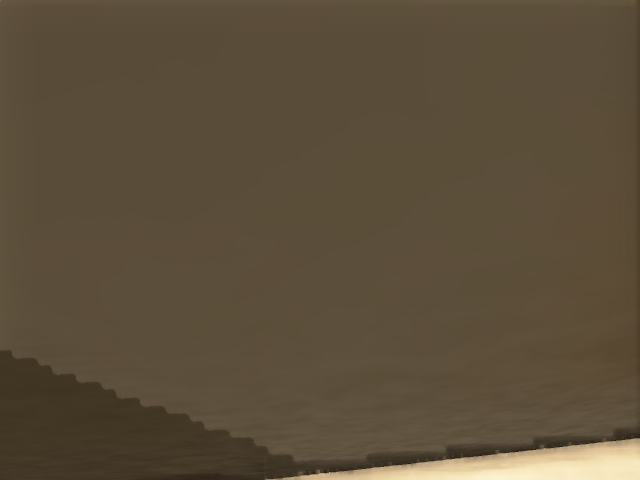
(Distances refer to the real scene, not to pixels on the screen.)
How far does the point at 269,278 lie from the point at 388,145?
0.299ft

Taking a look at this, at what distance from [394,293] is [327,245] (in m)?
0.061

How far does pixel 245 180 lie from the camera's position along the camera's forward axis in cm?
12.9

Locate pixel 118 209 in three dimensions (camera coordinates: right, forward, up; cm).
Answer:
(-7.4, 13.5, 1.1)

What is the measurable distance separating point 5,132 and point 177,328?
0.455 ft

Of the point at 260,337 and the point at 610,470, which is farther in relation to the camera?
the point at 610,470

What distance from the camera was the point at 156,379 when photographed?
287 mm

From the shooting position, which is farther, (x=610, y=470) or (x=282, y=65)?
(x=610, y=470)

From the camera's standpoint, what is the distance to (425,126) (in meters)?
0.116

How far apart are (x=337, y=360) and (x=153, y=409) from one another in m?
0.200

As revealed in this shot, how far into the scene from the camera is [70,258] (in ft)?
0.514

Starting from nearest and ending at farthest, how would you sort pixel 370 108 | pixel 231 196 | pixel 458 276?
pixel 370 108
pixel 231 196
pixel 458 276

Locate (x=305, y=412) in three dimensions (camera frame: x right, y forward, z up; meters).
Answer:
(-0.016, 0.410, -0.191)

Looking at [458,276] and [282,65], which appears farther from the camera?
[458,276]

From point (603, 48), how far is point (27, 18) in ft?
0.472

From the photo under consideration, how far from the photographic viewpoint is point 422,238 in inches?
6.45

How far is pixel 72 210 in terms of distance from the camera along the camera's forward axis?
0.134 m

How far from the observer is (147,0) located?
3.27 inches

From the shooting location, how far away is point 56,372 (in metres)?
0.260

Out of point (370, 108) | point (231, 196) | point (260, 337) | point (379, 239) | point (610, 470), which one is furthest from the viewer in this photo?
point (610, 470)

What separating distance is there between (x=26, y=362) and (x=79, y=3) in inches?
9.79

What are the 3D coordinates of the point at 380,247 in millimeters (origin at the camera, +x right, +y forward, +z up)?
(27, 167, -3)

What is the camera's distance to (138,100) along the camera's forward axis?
102 mm
